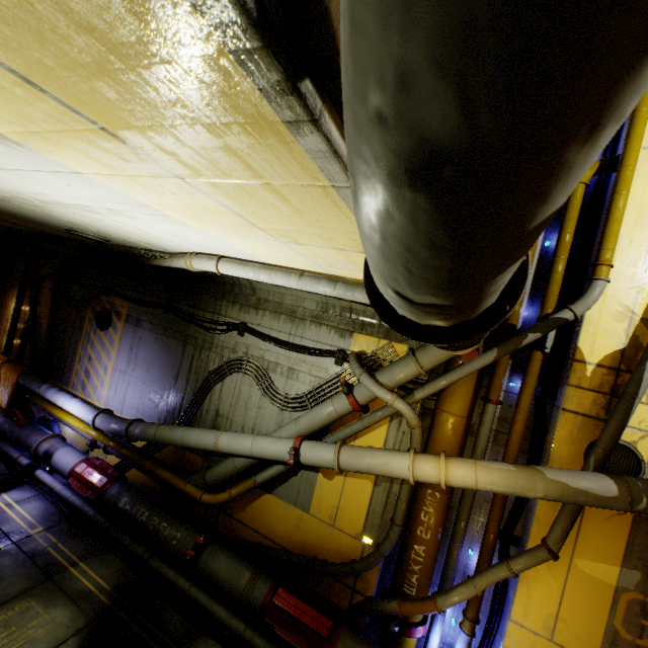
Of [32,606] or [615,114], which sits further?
[32,606]

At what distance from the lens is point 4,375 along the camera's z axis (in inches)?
447

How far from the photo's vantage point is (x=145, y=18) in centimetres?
85

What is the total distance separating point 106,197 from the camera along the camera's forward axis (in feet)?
10.1

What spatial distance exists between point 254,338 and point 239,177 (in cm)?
734

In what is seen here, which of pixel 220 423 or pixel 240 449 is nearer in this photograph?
pixel 240 449

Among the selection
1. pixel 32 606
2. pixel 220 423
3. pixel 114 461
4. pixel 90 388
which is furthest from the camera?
pixel 90 388

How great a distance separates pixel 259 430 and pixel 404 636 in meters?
5.19

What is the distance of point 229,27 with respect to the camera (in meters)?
0.81

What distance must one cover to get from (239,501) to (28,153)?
28.3 feet

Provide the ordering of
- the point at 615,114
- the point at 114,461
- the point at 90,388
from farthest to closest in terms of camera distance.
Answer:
the point at 90,388 > the point at 114,461 > the point at 615,114

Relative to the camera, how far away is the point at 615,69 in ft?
1.27

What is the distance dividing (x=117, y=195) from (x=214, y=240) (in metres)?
1.20

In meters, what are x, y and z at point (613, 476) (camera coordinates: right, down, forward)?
(4.34, 2.29, 4.86)

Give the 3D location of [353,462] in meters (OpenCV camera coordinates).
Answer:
(0.57, 2.66, 6.23)

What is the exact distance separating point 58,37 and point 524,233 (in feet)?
4.79

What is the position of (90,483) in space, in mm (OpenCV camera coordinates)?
(-6528, 4460, 9062)

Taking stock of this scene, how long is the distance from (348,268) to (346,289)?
1.79 feet

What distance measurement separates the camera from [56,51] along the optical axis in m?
1.07

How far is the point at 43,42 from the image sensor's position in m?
1.04

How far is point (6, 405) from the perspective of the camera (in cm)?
1102

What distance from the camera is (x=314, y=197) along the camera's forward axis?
1.80 meters
